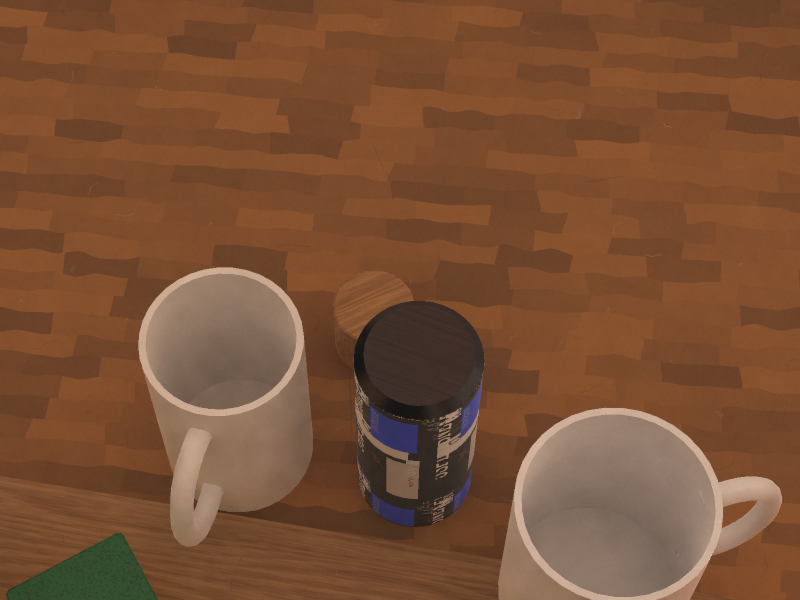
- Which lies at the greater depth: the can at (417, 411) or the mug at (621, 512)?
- the mug
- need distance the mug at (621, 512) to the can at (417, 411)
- 6.1 inches
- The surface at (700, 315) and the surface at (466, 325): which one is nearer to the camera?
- the surface at (466, 325)
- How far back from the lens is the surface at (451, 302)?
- 34.8 inches
